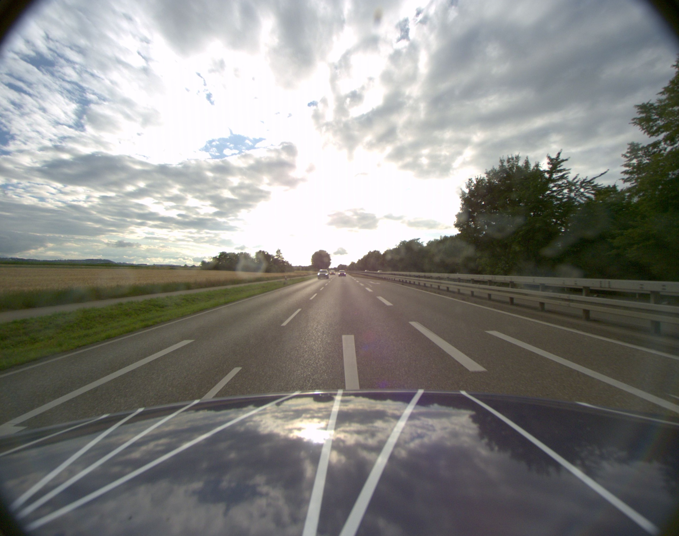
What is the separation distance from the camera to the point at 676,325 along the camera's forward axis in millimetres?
4185

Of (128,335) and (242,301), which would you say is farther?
(242,301)

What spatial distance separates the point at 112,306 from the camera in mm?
12536

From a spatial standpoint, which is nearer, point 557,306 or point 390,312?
point 557,306

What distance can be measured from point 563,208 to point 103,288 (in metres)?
34.7

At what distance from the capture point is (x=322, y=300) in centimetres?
1259

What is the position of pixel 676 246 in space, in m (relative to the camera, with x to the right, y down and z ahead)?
(18.74, -1.36, 13.30)

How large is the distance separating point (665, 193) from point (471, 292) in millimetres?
11065

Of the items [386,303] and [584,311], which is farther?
[386,303]

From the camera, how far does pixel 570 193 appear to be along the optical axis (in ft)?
72.5

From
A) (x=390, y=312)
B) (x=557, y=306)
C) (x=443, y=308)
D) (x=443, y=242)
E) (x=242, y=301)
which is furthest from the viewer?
(x=443, y=242)

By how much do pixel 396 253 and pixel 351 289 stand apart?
51.0m

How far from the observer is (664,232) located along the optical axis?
13.5 m

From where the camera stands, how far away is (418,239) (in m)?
68.4

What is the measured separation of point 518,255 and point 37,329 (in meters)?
34.9

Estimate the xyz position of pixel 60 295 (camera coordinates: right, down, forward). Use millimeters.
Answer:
(-14339, 1264, 12184)

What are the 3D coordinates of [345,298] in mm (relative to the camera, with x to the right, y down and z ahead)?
(245, 1558, 13454)

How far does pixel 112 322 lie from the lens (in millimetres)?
9812

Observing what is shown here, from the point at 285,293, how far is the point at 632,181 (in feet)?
73.6

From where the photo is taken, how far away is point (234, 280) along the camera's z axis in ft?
106

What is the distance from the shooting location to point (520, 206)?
22.5 m

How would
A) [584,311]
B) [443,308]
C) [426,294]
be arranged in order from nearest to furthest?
[584,311]
[443,308]
[426,294]

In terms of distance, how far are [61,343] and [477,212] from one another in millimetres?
30768
